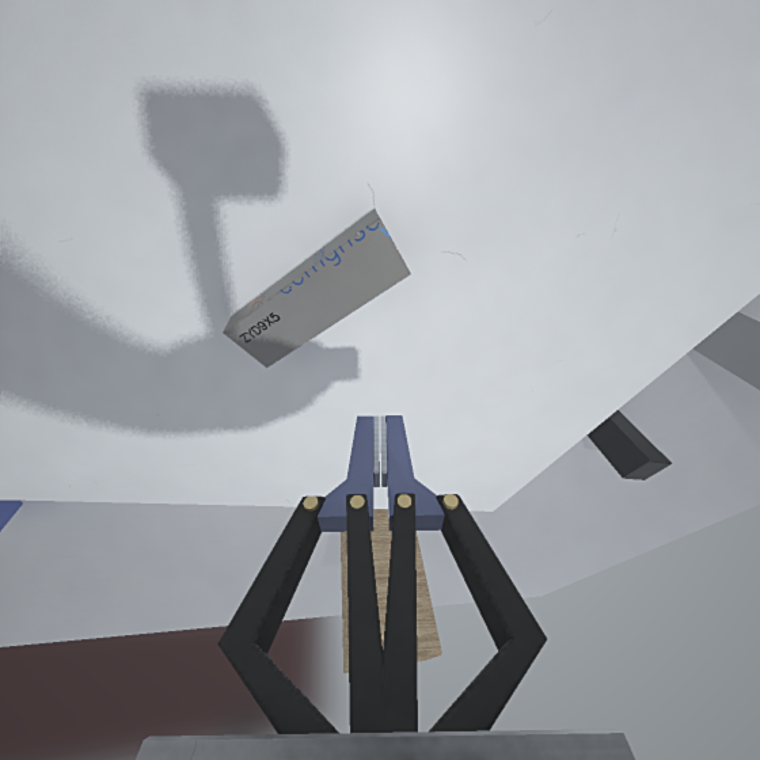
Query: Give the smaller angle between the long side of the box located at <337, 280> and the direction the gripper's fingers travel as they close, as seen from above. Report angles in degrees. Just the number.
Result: 31
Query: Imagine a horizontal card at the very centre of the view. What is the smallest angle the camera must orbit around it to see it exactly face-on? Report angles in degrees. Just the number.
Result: 42
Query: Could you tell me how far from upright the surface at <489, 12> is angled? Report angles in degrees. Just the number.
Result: 90
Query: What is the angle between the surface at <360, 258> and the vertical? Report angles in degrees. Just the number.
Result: 90
